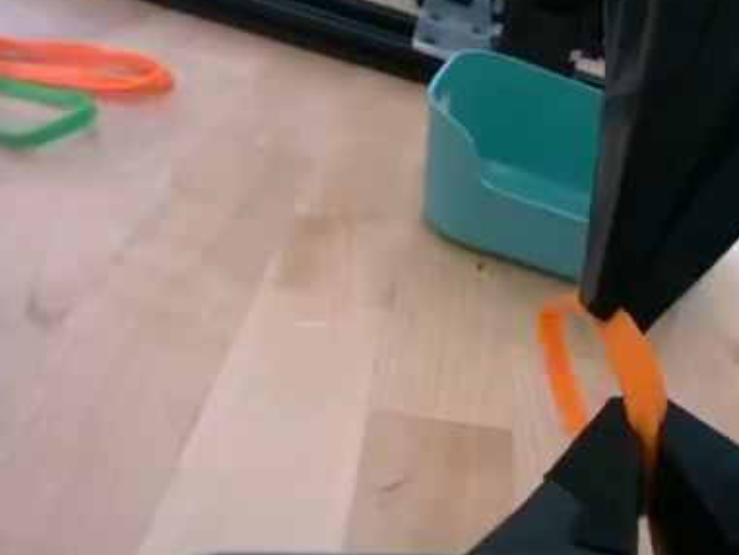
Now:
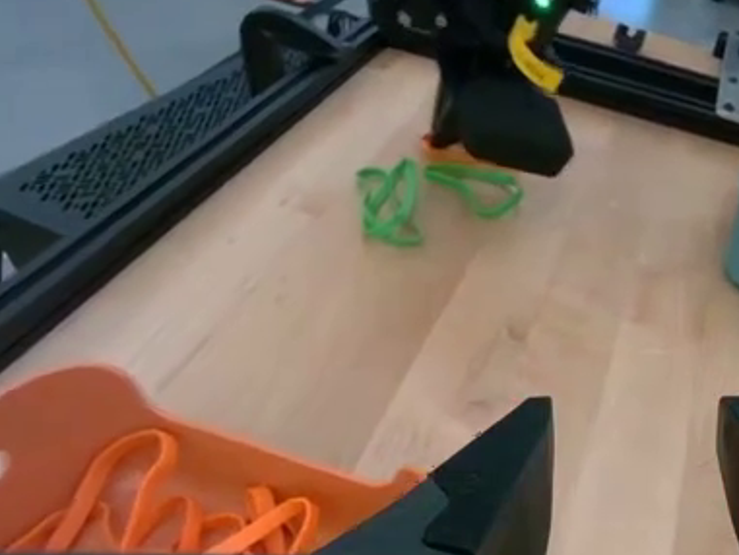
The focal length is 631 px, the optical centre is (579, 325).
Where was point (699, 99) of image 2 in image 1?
[390, 31]
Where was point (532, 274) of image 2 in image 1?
[97, 225]
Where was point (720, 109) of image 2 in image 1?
[417, 42]
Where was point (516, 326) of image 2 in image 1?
[48, 302]
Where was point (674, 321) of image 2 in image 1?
[347, 282]
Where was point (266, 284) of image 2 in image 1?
out of view
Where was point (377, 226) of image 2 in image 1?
out of view
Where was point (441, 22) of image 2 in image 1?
moved
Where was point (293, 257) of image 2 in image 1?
out of view
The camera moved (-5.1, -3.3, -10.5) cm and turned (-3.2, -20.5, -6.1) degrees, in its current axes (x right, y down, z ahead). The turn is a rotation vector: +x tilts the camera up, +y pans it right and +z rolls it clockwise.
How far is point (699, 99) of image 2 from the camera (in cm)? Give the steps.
In image 1: (390, 31)
Lens distortion: small
With the camera's turn undone = (390, 31) rotated by (3.2, 20.5, 6.1) degrees = (653, -9)
Parallax in y = -9 − 99 = -108 px
Pixels from centre = -9 − 325 = -334 px
Depth = (focal length × move down − pixels from centre × move ahead) / parallax = (631 × (-3.3) − (-334) × (-10.5)) / (-108) = (-2082.3 − 3507) / (-108) = -5589.3 / (-108) = 51.8 cm
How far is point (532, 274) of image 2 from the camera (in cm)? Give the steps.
In image 1: (97, 225)
Lens distortion: too large to triangulate
Depth ≈ 37.0 cm
